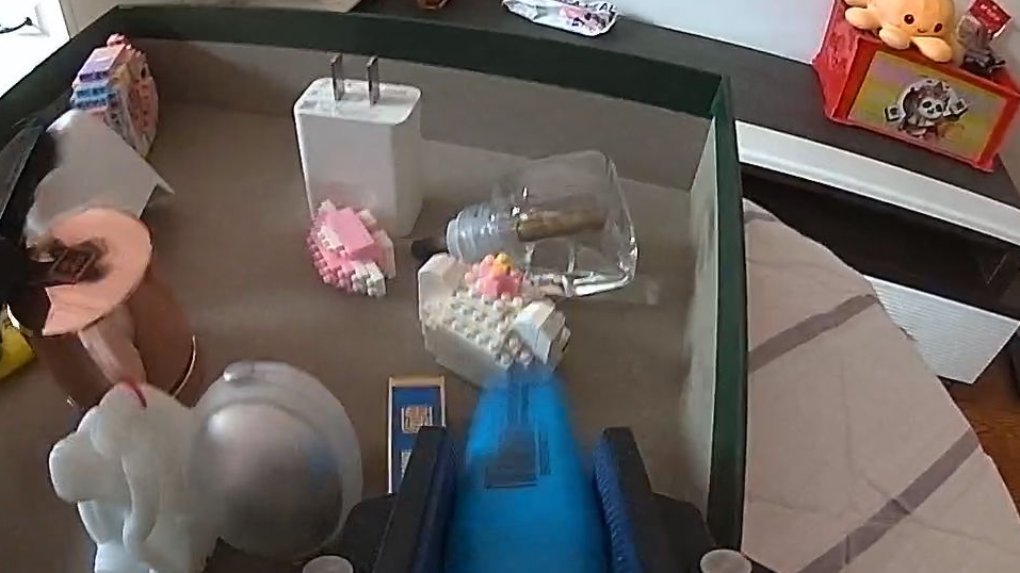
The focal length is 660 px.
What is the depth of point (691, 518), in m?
0.092
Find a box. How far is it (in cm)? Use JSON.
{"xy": [949, 110], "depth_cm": 85.7}
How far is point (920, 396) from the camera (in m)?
0.200
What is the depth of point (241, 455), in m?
0.126
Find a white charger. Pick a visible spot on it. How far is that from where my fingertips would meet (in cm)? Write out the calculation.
Where the fingertips would meet: at (524, 465), depth ≈ 12.9 cm
White charger: at (357, 129), depth ≈ 20.2 cm
Forward = object depth − fingertip depth = 20.2 − 12.9 = 7.3 cm
Right of the fingertips ≈ -5.3 cm
Down from the fingertips ≈ -8.6 cm
Distance = √(forward² + right² + down²) = √(7.3² + (-5.3)² + (-8.6)²) = 12.5 cm
